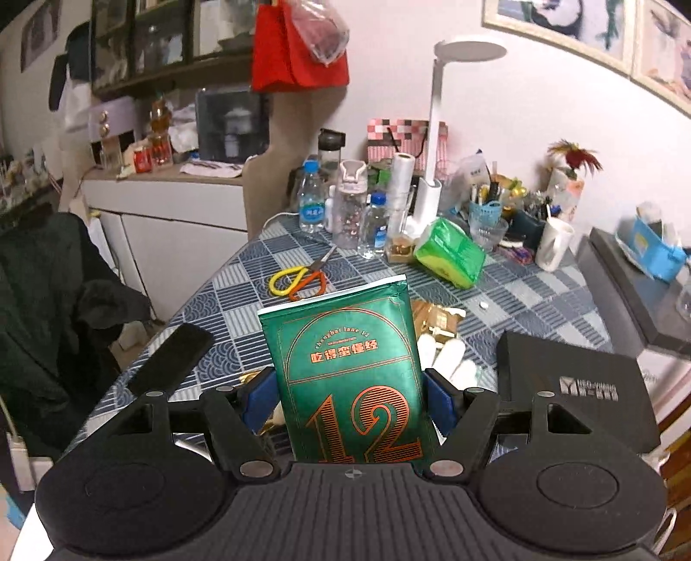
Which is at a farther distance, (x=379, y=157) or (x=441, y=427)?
(x=379, y=157)

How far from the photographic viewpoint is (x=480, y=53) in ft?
1.61

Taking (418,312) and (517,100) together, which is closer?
(418,312)

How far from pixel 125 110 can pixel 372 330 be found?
1.41 m

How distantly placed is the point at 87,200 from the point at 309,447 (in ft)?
4.90

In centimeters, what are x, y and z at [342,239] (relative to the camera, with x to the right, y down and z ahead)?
(-2.4, -12.7, 71.2)

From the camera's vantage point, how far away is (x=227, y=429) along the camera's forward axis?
0.07 metres

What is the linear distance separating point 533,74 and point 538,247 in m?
0.55

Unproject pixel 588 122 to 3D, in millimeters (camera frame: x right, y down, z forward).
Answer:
(739, -548, 698)

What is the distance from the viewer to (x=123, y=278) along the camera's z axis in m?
1.19

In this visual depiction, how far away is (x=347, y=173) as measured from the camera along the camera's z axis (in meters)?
0.62

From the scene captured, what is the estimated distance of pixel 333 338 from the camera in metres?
0.12

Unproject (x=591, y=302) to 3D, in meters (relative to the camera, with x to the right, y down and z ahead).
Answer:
(0.592, 0.013, 0.642)

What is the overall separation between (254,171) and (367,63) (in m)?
0.50

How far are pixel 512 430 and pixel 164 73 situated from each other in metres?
1.27

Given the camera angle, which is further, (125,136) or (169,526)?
(125,136)

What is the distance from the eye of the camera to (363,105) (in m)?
0.92

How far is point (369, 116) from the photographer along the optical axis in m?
0.94

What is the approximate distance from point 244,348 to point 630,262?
102.8 cm

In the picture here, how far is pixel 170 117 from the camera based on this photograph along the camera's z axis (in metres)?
0.91

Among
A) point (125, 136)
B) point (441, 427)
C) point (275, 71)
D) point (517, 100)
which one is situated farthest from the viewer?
point (125, 136)

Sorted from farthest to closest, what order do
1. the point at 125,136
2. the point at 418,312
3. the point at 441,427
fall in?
1. the point at 125,136
2. the point at 418,312
3. the point at 441,427

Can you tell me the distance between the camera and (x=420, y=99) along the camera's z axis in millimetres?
856
